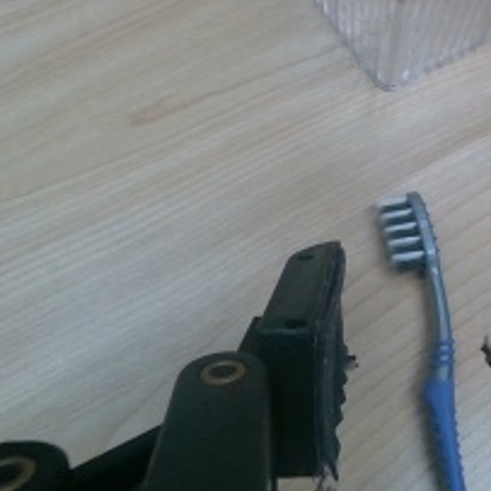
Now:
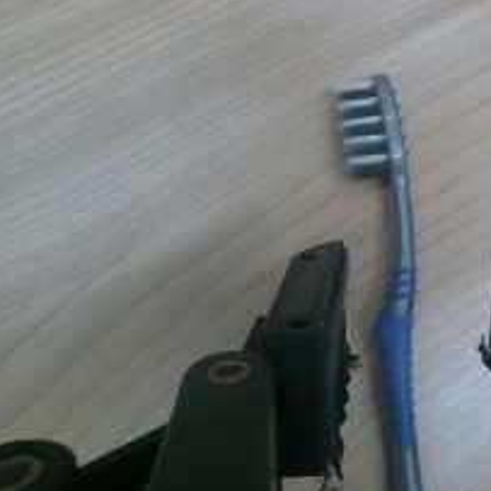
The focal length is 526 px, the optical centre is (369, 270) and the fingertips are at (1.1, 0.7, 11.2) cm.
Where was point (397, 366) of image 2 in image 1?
[444, 424]
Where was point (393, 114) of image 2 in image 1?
[425, 221]
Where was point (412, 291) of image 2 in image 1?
[451, 359]
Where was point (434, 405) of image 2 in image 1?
[479, 459]
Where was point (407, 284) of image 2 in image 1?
[446, 353]
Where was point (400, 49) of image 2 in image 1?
[425, 173]
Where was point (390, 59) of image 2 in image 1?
[418, 181]
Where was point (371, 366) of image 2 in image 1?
[423, 425]
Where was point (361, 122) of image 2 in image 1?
[401, 227]
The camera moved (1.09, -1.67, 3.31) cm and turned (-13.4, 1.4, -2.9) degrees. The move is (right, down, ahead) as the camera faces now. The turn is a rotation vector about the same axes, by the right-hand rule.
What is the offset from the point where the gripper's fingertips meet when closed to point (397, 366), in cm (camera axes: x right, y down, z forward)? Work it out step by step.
In image 1: (444, 424)
Lens distortion: small
Without the rotation = (444, 424) rotated by (13.4, -1.4, 2.9) degrees = (424, 300)
Parallax in y = 300 - 366 = -66 px
Pixels from centre = 300 - 270 = 30 px
Depth = (focal length * move down - pixels from centre * move ahead) / parallax = (526 * (-1.67) - 30 * 3.31) / (-66) = (-878.42 - 99.3) / (-66) = -977.72 / (-66) = 14.8 cm
Right of the camera = (x - centre x) * depth / focal length = (397 - 369) * 14.8 / 526 = 0.8 cm
Down from the camera = (y - centre y) * depth / focal length = (366 - 270) * 14.8 / 526 = 2.7 cm
Offset = (right, down, depth) - fingertips = (0.8, 2.7, 14.8) - (1.1, 0.7, 11.2) = (-0.3, 2.0, 3.6) cm
Would the fingertips close on that exact spot? no
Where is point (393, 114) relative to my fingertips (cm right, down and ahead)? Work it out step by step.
In image 1: (425, 221)
Lens distortion: small
Without the rotation = (425, 221) rotated by (13.4, -1.4, 2.9) degrees = (420, 95)
Parallax in x = 420 - 393 = 27 px
Pixels from centre = 420 - 369 = 51 px
Depth = (focal length * move right - pixels from centre * move ahead) / parallax = (526 * 1.09 - 51 * 3.31) / 27 = (573.34 - 168.81) / 27 = 404.53 / 27 = 15.0 cm
Right of the camera = (x - centre x) * depth / focal length = (393 - 369) * 15.0 / 526 = 0.7 cm
Down from the camera = (y - centre y) * depth / focal length = (114 - 270) * 15.0 / 526 = -4.4 cm
Offset = (right, down, depth) - fingertips = (0.7, -4.4, 15.0) - (1.1, 0.7, 11.2) = (-0.4, -5.1, 3.8) cm
Would the fingertips close on that exact spot? no
